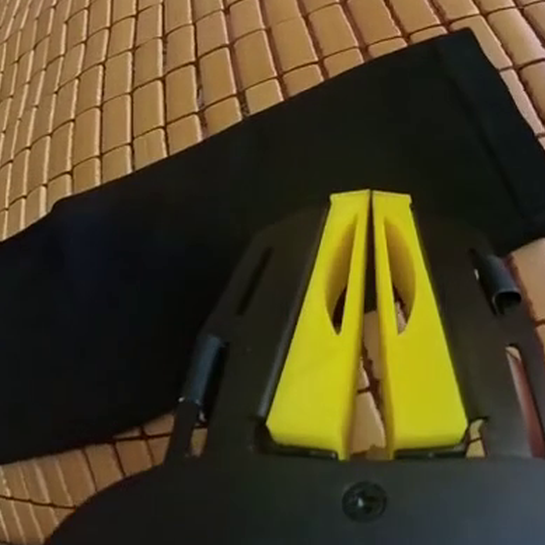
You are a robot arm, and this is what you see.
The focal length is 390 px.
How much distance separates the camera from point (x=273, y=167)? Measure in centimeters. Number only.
18.8
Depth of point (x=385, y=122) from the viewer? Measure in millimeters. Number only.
170
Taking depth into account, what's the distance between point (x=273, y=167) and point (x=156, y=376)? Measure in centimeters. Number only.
11.8
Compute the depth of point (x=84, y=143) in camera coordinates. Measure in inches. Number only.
9.3
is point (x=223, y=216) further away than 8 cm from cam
yes
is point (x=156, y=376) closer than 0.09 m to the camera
no
